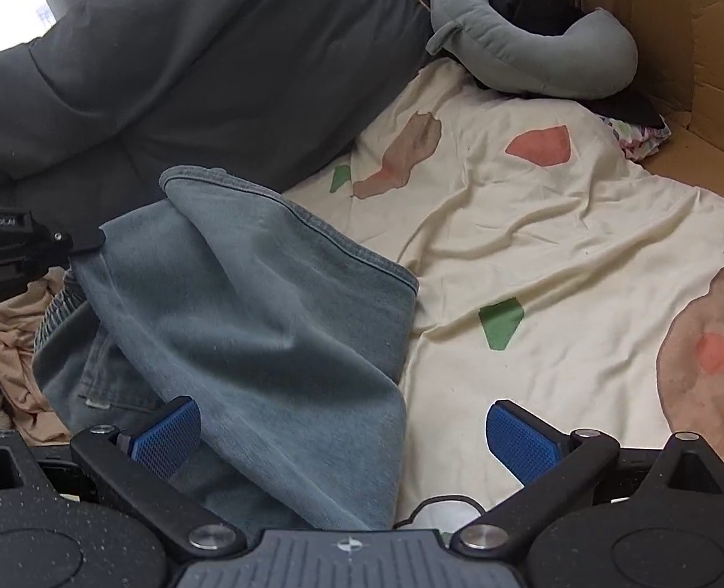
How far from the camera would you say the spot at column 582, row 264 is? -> About 38.0 centimeters.
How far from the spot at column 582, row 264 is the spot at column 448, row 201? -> About 16.1 centimeters.
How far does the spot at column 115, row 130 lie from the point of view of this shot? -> About 51.2 centimeters.
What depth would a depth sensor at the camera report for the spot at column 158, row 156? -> About 55.0 centimeters.
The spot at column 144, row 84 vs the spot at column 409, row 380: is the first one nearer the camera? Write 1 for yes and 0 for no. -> 0
